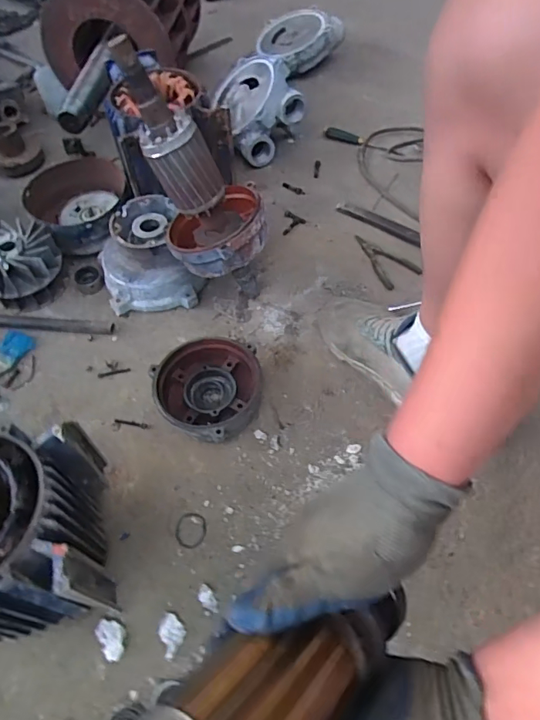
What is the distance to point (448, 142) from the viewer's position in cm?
37.5

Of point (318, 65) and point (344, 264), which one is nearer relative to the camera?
point (344, 264)

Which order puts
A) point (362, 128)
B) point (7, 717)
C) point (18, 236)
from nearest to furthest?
point (7, 717) → point (18, 236) → point (362, 128)

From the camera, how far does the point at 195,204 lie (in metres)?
0.695

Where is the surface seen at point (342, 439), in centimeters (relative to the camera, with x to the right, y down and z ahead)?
(10.6, 11.6, 71.7)

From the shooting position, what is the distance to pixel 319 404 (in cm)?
75.5

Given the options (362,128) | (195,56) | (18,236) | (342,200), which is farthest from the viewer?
(195,56)

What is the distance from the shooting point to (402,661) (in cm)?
32.2

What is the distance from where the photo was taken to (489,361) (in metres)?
0.259

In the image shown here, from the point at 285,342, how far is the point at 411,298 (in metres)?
0.240

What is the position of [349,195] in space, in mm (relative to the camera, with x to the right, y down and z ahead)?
(162, -333, 990)

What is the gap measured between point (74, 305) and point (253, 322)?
1.065ft

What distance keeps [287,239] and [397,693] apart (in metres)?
0.784

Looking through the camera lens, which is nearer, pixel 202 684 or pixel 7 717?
pixel 202 684

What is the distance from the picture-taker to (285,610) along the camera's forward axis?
265 mm

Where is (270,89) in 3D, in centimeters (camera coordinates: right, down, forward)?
(0.1, -57.4, 103.8)

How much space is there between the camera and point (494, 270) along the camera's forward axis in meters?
0.252

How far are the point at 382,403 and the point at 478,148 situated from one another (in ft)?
1.467

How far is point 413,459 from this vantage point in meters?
0.273

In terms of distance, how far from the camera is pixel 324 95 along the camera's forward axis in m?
1.177

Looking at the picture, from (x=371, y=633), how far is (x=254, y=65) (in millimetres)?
1069

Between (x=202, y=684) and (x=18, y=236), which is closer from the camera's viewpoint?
(x=202, y=684)

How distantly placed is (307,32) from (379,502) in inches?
49.53
